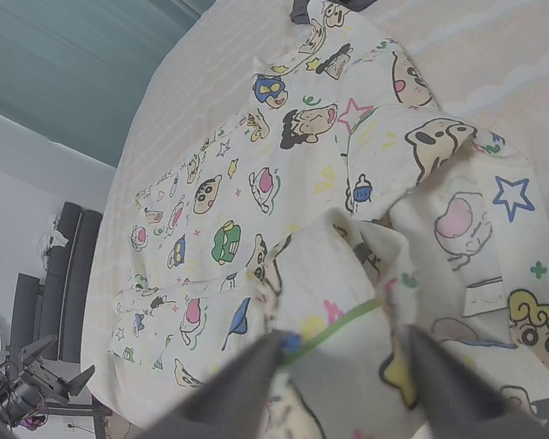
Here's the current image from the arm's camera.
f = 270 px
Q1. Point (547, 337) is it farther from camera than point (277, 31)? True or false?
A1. False.

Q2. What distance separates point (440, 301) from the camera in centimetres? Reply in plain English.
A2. It's 10.8 cm away.

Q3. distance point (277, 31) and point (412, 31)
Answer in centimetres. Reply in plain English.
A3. Roughly 26.4 cm in a straight line.

